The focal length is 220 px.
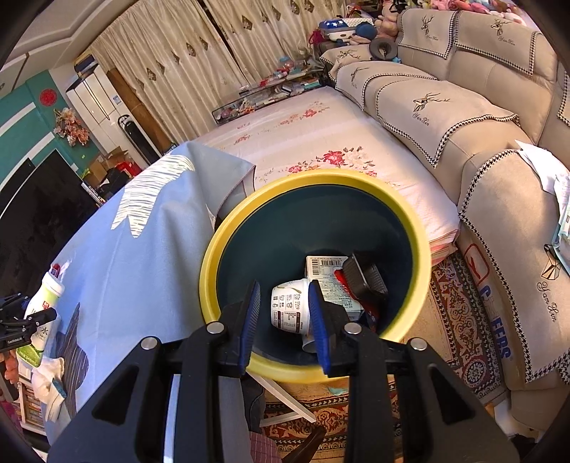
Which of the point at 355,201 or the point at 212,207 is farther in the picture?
the point at 212,207

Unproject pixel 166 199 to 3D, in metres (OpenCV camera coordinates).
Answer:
(-0.157, -0.045, 0.264)

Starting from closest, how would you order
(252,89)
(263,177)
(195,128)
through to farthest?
(263,177) → (252,89) → (195,128)

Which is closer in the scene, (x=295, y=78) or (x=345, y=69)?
(x=345, y=69)

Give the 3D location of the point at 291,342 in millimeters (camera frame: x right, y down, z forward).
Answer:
(15, 169, 309)

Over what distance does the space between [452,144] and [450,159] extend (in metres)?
0.055

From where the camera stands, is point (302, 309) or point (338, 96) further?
point (338, 96)

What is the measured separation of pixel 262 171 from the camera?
47.95 inches

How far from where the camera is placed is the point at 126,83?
1694 millimetres

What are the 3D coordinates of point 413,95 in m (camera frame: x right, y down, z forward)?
(0.576, -0.605, 0.697)

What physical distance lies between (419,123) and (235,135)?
1.512 meters

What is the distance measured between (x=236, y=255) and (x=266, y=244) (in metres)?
0.053

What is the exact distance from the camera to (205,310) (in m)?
0.198

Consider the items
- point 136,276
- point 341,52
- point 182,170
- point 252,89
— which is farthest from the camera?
point 252,89

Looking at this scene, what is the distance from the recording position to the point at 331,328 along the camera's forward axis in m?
0.080

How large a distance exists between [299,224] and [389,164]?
811 mm

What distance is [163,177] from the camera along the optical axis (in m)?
0.312

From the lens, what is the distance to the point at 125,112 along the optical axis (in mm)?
1726

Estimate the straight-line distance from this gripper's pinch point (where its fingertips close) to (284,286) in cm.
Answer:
18.1

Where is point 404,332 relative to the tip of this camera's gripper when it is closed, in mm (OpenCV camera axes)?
(88, 36, 1)

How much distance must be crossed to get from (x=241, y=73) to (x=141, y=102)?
131.9 cm

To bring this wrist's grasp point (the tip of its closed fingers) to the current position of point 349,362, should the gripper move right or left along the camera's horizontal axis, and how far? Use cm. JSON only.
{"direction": "right", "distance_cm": 2.2}

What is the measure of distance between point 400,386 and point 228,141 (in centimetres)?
191.8

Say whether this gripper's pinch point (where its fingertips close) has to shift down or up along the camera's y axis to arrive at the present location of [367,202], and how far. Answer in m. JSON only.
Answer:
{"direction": "up", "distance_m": 0.072}

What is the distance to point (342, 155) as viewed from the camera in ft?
3.446

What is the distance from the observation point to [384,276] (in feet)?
0.874

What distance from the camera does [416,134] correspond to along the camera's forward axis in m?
0.712
